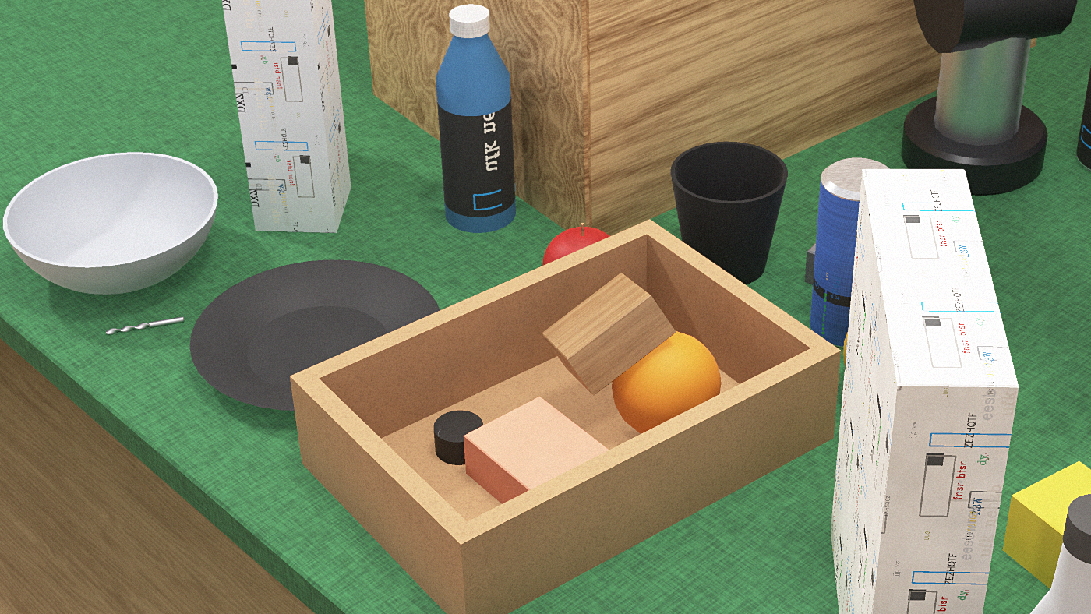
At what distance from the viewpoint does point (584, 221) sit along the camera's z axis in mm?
1421

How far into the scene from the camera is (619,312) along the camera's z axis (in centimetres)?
118.3

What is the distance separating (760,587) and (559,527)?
0.434ft

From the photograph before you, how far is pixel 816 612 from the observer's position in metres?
1.104

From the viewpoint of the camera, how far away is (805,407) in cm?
119.7

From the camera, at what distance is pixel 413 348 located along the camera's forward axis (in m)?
1.221

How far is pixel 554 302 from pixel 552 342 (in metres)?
0.082

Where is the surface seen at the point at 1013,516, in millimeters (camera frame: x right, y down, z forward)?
(288, 129, 1120)

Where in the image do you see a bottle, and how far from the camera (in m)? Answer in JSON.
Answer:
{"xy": [475, 127], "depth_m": 1.394}

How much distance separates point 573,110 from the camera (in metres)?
1.373

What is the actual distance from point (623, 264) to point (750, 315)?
0.116 meters

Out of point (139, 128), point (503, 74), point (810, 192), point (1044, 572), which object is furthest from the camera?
point (139, 128)

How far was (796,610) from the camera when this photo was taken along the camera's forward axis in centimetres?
110.5

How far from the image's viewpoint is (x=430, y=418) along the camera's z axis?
1.259 meters

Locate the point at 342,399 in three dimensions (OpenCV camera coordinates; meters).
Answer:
(-0.134, 0.061, 1.204)

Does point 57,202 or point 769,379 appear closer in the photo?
point 769,379

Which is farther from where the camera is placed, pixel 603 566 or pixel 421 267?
pixel 421 267

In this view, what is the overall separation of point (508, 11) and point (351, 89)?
29.2 cm
